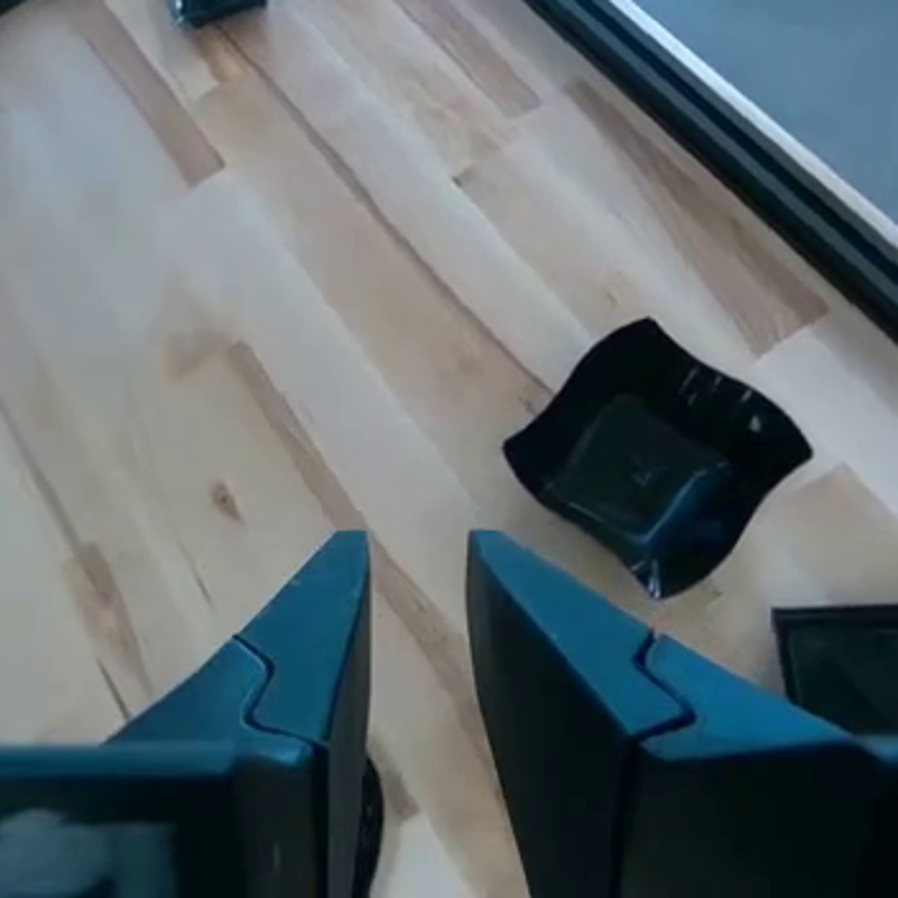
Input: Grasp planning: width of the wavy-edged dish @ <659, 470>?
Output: 3.5 inches
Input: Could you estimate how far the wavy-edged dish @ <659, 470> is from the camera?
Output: 13.5 inches
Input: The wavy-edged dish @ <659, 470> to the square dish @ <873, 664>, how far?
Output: 4.1 inches
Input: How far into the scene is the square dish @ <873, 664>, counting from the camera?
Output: 11.9 inches
